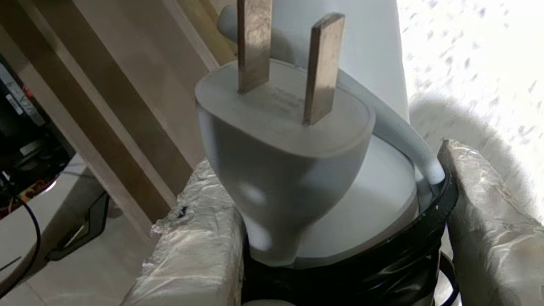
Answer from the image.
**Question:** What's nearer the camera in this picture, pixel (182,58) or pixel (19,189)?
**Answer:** I'd say pixel (182,58).

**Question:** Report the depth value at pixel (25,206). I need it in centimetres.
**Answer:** That's 93.2 centimeters.

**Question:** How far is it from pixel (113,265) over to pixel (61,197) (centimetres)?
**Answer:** 37.3 centimeters or so.

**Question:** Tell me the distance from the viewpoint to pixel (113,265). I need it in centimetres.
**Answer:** Pixel (113,265) sits about 121.4 centimeters away.

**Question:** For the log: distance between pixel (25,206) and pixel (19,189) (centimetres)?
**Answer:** ~3.6 centimeters

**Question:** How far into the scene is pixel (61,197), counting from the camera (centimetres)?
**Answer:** Estimated at 90.5 centimeters.

